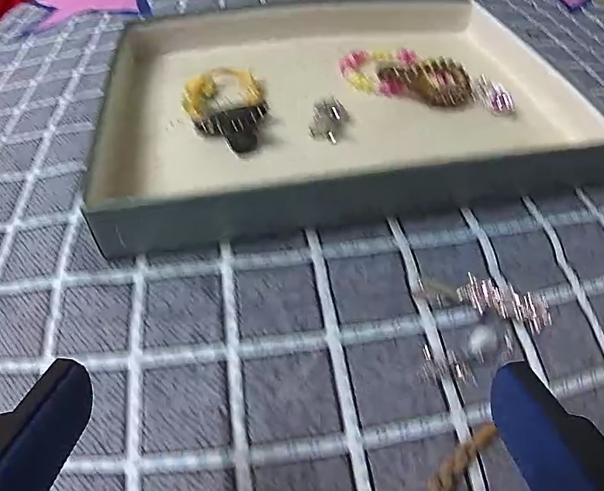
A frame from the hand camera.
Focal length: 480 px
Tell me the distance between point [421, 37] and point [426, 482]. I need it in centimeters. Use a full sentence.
The vector from point [421, 37] to point [426, 482] has a length of 29.9 centimeters.
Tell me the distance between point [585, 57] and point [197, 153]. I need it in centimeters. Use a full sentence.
The vector from point [585, 57] to point [197, 153] has a length of 32.3 centimeters.
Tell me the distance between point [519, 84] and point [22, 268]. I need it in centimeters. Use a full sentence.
The vector from point [519, 84] to point [22, 268] has a length of 30.7 centimeters.
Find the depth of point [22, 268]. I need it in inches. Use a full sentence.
Looking through the camera, point [22, 268] is about 7.1 inches away.
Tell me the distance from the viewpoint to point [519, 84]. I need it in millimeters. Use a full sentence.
The range from the camera to point [519, 84] is 282 millimeters.
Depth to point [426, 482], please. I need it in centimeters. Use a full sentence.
Along the camera's viewing axis, point [426, 482] is 12.7 centimeters out.
